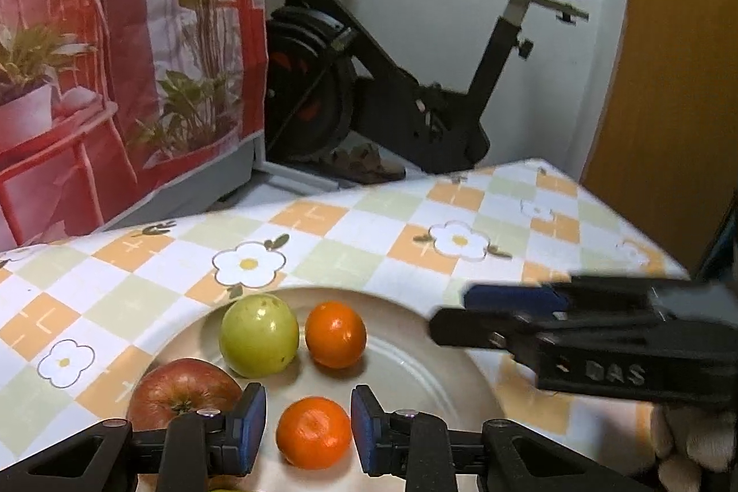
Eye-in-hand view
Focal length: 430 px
**Range to the small orange mandarin at (335, 330) in millimeters? Use a full sentence.**
The camera depth at the small orange mandarin at (335, 330) is 236 mm.

**Width of the small orange mandarin at (335, 330) please. Measure in millimeters. Use a full sentence.**
In reality, the small orange mandarin at (335, 330) is 35 mm wide.

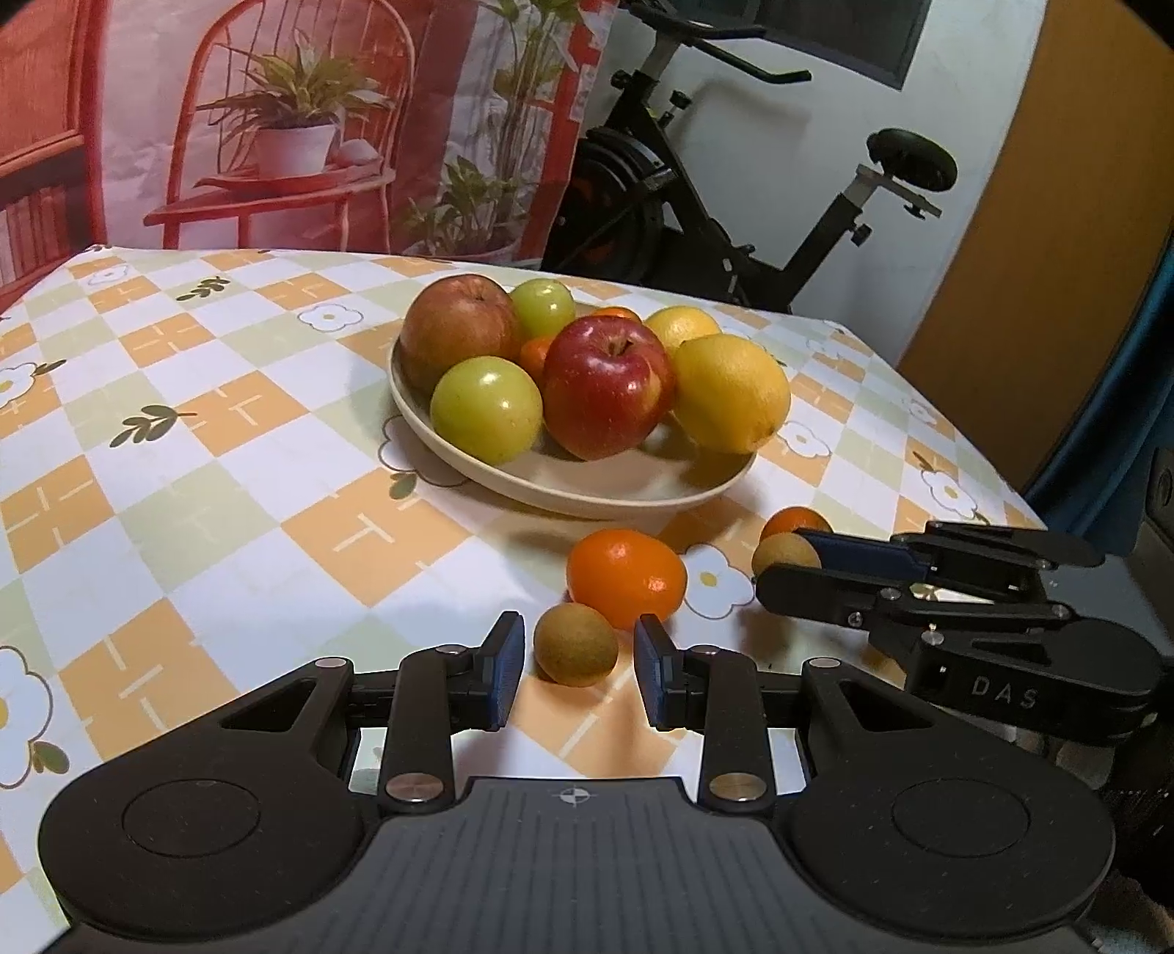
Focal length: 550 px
**Range to the beige plate in millimeters? Use a full sentence.**
The camera depth at the beige plate is 271 mm.

**Width of the green apple at (486, 405) please. Measure in millimeters. Use a full sentence.**
In reality, the green apple at (486, 405) is 46 mm wide.

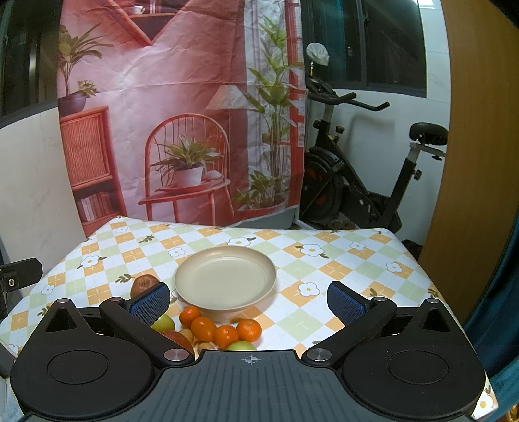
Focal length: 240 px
**Range to the red apple at (143, 281) in millimeters? Use a full sentence.**
The camera depth at the red apple at (143, 281) is 385 mm.

